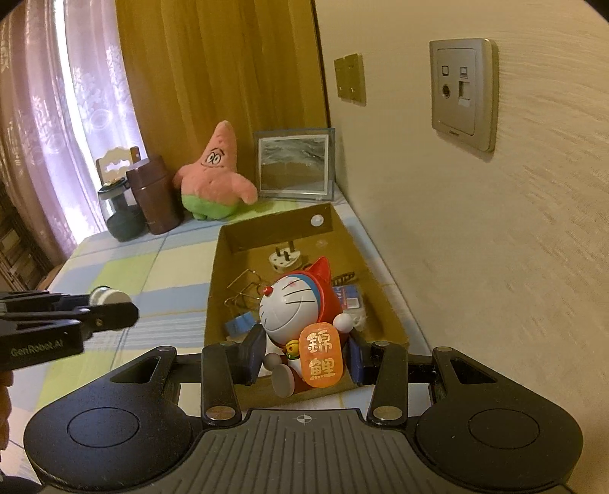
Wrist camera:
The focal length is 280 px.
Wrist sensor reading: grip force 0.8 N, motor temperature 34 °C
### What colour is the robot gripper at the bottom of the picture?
Black and dark grey

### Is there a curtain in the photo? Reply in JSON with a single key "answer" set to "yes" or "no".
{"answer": "yes"}

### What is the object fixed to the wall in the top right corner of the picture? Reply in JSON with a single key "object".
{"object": "wall socket plate"}

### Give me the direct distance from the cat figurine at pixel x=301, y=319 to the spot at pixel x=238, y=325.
27.1 cm

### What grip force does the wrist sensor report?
0.8 N

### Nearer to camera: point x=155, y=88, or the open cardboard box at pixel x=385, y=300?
the open cardboard box at pixel x=385, y=300

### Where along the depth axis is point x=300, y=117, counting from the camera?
67.2 cm

